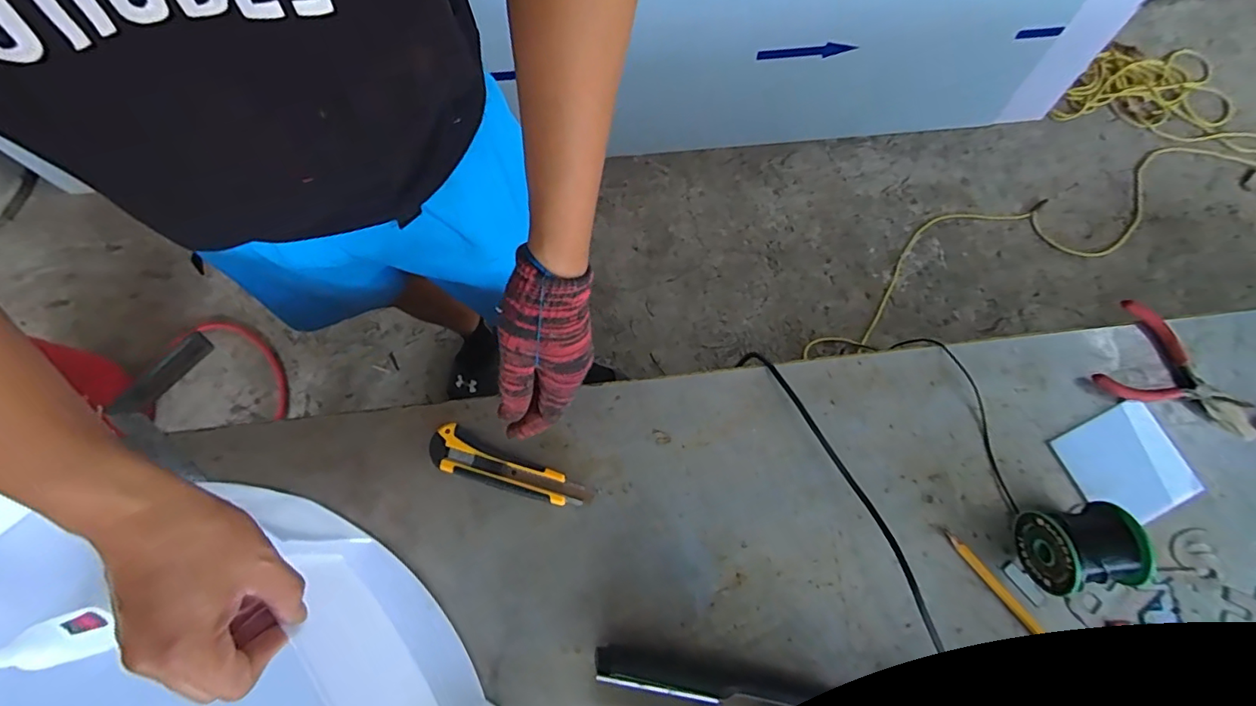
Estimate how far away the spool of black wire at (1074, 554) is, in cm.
47.5
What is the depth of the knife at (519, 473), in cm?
51.2
